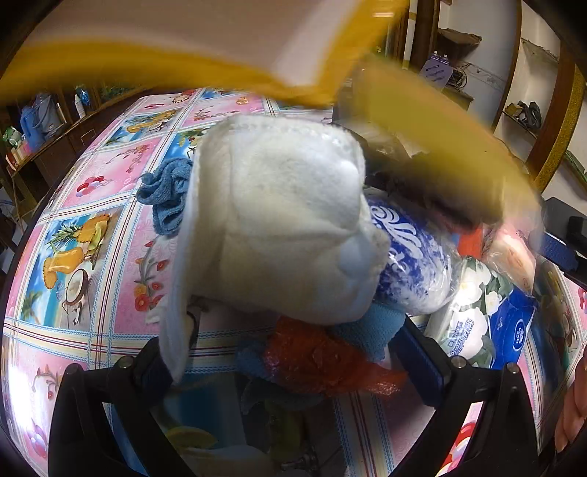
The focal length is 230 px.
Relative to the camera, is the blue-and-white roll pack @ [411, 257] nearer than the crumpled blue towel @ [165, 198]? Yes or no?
yes
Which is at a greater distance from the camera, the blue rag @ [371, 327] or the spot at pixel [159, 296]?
spot at pixel [159, 296]
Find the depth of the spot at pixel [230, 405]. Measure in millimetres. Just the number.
87
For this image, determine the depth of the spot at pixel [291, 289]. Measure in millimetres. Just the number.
71
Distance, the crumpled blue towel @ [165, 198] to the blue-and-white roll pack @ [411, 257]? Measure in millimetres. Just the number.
149
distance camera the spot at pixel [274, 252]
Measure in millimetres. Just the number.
67
